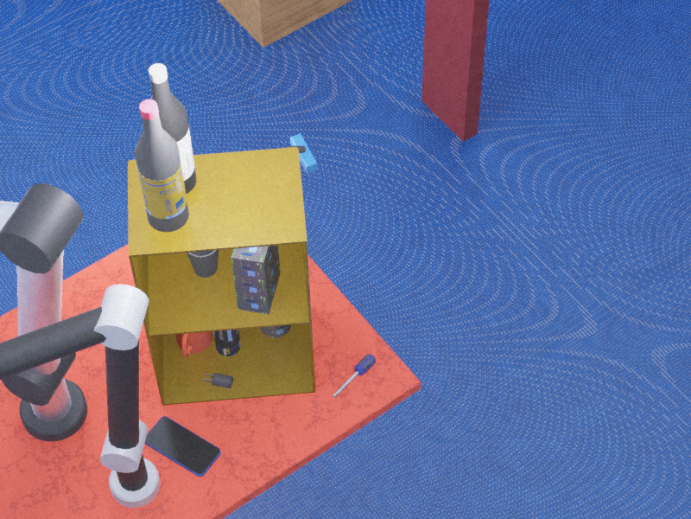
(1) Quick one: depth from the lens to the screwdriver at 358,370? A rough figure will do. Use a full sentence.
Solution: The distance between the lens and the screwdriver at 358,370 is 3.2 m.
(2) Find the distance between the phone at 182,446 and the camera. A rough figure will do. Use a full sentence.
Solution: The camera sees the phone at 182,446 at a depth of 3.1 m.
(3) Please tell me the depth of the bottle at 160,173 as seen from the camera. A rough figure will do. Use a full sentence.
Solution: The depth of the bottle at 160,173 is 2.6 m.
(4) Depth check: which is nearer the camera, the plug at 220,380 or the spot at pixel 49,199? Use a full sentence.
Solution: Looking at the plug at 220,380 and the spot at pixel 49,199, what sits nearer the lens is the spot at pixel 49,199.
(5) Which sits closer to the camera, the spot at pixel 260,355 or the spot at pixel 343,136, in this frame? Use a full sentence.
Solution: Comparing how far the spot at pixel 260,355 and the spot at pixel 343,136 are from the camera, the nearer is the spot at pixel 260,355.
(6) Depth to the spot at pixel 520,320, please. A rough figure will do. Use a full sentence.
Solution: Measured from the camera, the spot at pixel 520,320 is 4.3 m away.
